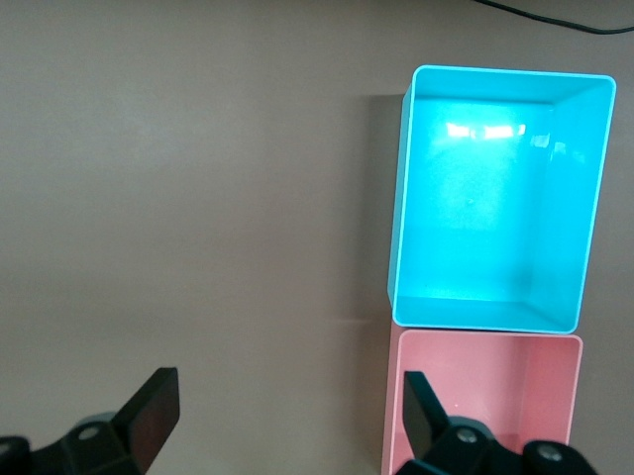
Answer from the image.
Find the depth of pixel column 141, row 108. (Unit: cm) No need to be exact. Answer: That's 55 cm.
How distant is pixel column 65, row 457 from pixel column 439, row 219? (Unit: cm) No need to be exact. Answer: Roughly 54 cm in a straight line.
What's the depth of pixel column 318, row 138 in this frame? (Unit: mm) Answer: 557 mm, roughly.
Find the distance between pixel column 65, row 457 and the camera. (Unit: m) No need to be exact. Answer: It's roughly 0.10 m from the lens.
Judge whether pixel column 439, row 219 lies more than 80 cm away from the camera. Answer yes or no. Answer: No.
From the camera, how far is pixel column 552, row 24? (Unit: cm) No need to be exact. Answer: Pixel column 552, row 24 sits about 53 cm away.
